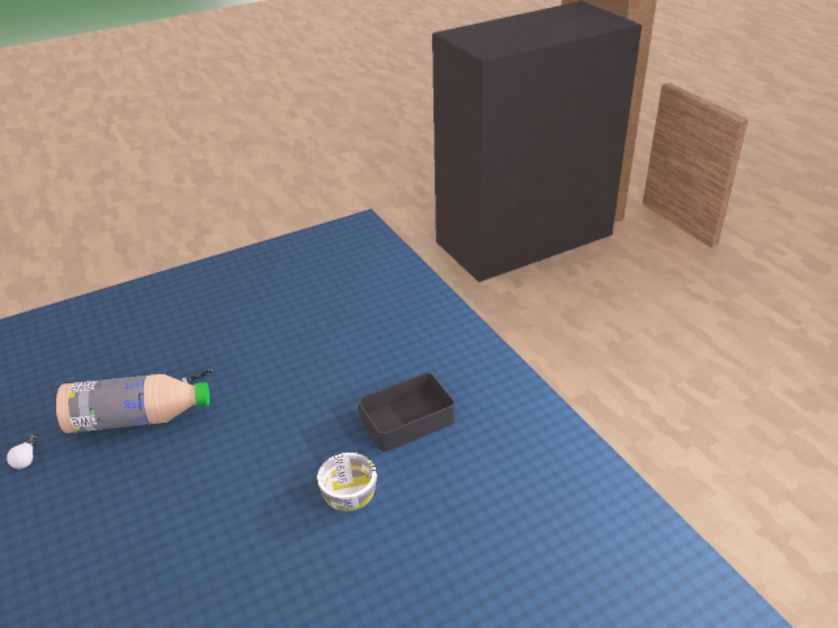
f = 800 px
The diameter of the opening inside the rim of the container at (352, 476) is 60 millimetres.
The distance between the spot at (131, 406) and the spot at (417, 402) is 366 millimetres.
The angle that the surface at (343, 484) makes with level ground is 0°.
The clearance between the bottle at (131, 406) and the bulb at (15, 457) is 33 millimetres.
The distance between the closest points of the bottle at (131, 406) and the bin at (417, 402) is 199 millimetres.
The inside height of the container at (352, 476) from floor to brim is 22 millimetres.
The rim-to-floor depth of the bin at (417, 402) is 31 millimetres.
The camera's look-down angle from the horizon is 38°.
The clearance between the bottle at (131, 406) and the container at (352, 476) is 195 millimetres.
